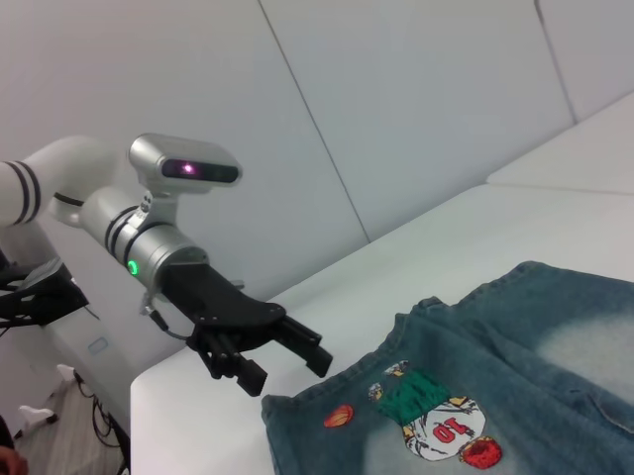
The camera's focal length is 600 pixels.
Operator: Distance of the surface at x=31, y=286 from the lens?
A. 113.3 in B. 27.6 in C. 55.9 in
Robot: C
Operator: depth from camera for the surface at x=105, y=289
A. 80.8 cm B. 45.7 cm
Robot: A
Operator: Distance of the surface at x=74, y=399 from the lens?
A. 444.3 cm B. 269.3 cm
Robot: B
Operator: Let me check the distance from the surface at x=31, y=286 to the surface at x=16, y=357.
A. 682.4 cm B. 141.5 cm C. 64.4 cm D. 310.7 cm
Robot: B
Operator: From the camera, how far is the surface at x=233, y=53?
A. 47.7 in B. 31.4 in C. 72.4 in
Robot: B
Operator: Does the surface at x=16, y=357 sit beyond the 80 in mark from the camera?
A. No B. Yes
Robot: B
